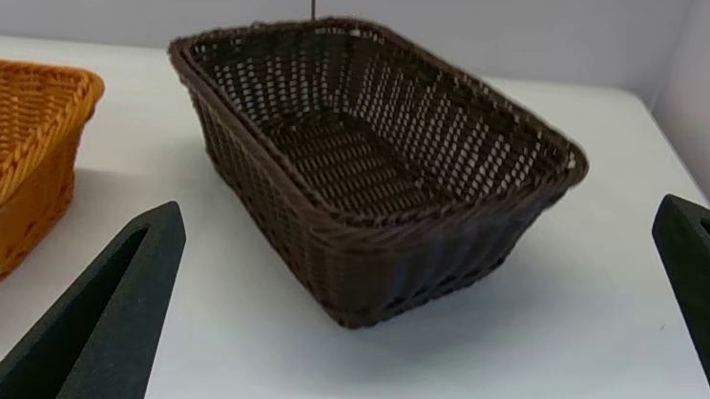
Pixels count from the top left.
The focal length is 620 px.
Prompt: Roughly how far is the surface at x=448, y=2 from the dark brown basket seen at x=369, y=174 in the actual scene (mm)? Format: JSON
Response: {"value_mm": 258}

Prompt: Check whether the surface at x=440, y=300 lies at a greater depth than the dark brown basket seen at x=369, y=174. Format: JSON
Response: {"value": false}

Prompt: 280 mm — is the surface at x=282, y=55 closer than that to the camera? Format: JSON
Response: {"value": false}

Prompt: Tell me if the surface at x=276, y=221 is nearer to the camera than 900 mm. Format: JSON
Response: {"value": true}

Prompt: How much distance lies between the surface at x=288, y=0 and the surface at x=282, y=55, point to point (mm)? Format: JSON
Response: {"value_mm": 161}

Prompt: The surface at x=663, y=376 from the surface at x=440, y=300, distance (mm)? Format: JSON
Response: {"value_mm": 136}

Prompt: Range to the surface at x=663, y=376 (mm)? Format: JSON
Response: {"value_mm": 341}

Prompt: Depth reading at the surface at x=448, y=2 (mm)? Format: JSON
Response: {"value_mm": 656}

